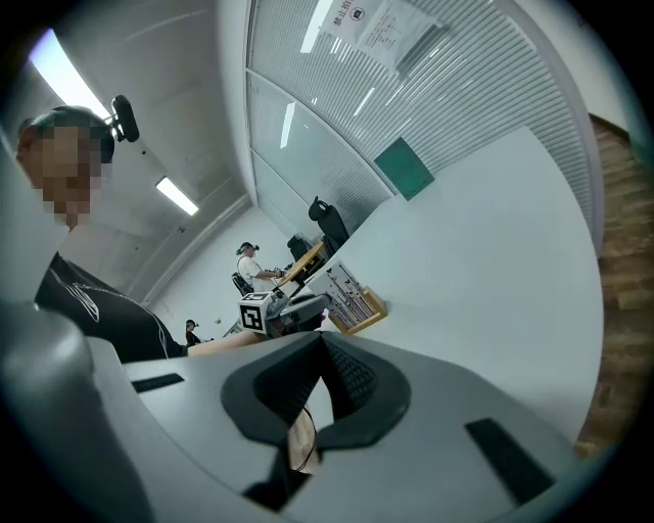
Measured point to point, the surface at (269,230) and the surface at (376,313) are 436.0 cm apart.
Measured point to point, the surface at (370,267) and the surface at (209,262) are 453.5 cm apart.
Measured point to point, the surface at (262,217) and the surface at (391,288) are 450.6 cm apart.
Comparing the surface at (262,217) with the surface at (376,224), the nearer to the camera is the surface at (376,224).
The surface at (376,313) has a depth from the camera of 27.8 cm.
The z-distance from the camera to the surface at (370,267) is 48.7 cm.
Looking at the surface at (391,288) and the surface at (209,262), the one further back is the surface at (209,262).
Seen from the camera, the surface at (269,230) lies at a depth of 419.9 cm.
